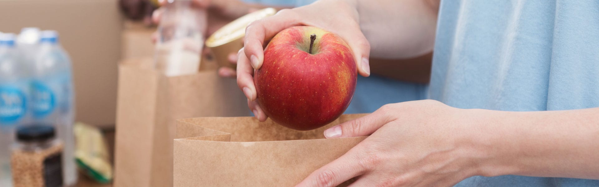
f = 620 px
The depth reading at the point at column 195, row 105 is 74 centimeters.
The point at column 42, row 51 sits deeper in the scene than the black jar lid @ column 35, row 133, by 12 centimeters.
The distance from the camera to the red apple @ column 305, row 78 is 55 centimeters.
